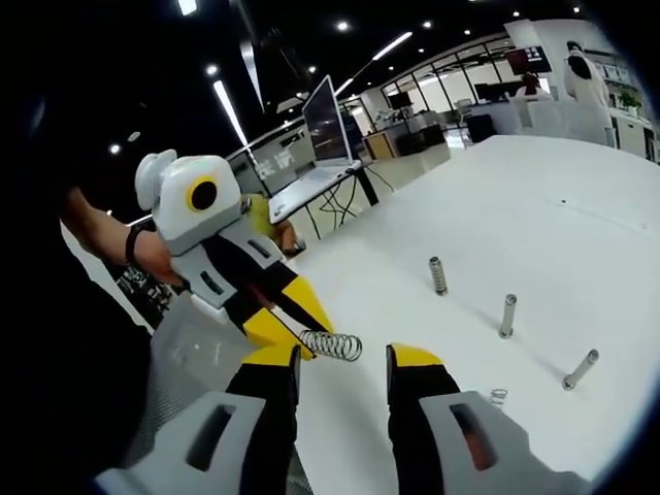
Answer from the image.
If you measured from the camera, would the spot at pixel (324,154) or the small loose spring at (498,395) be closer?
small loose spring at (498,395)
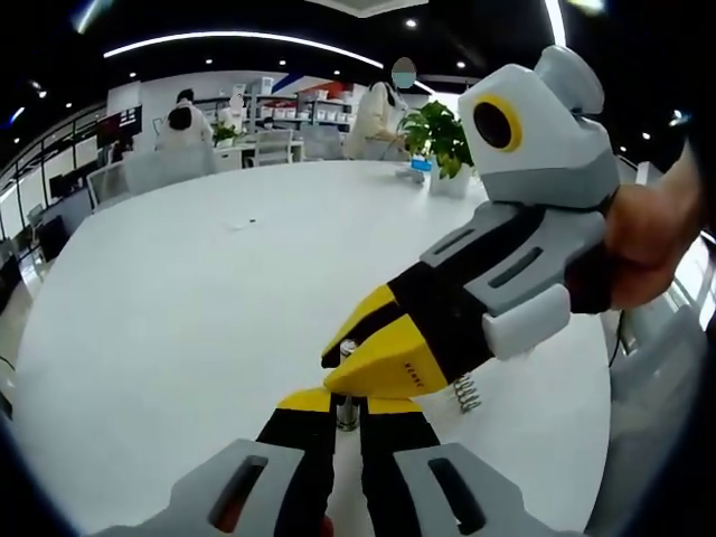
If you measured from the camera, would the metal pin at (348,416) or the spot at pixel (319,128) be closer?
metal pin at (348,416)
